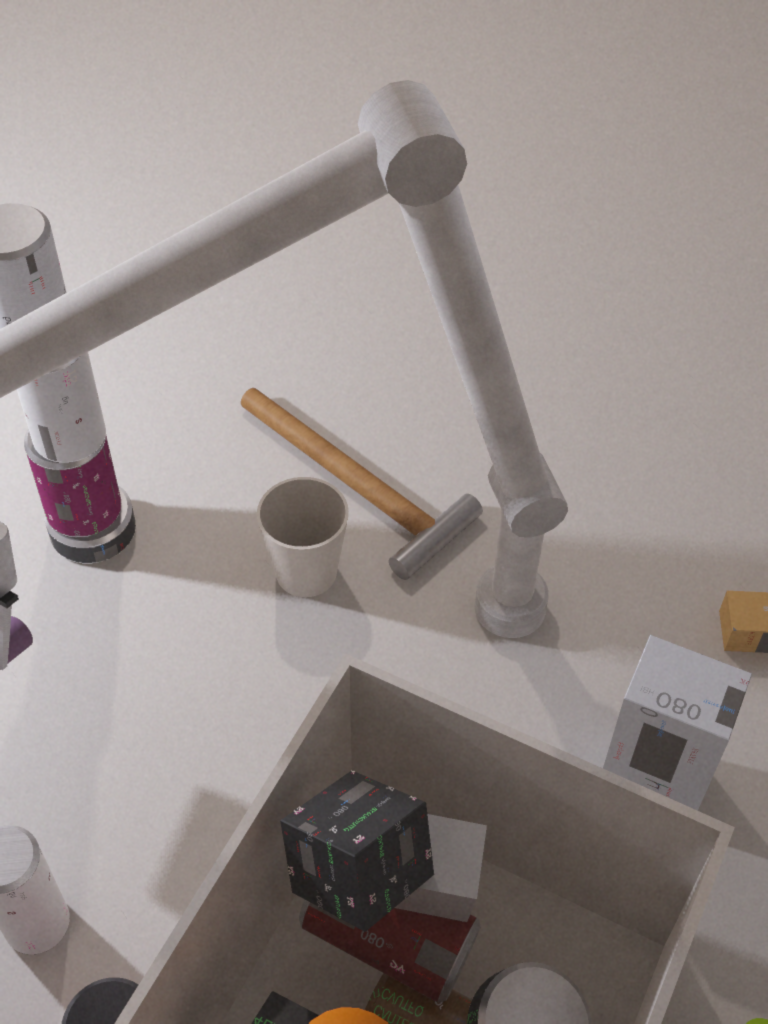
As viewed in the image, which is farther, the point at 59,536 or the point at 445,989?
the point at 59,536

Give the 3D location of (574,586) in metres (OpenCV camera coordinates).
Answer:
(0.185, 0.072, 1.294)

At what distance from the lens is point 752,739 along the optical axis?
1.193 meters

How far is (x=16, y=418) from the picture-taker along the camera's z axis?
1.420 meters

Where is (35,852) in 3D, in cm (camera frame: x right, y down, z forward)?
(-25.7, 25.1, 98.1)

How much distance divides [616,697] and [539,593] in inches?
4.66

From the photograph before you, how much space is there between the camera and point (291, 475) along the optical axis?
4.514ft

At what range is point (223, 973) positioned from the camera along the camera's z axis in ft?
3.221

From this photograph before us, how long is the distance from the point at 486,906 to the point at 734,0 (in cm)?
142.4

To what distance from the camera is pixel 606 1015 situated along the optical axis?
1.040 metres

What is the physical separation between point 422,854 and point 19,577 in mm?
568

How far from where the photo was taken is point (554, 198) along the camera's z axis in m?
1.655

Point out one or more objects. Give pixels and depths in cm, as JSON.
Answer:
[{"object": "cube", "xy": [450, 870], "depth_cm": 92.5}, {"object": "cup", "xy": [303, 525], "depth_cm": 129.2}]

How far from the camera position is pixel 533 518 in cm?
111.6

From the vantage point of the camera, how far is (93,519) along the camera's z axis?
4.136ft

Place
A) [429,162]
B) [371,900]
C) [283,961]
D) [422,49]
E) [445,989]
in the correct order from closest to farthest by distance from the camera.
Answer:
[429,162] < [371,900] < [445,989] < [283,961] < [422,49]

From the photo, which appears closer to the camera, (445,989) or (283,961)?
(445,989)

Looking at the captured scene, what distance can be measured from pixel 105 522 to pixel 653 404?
597 millimetres
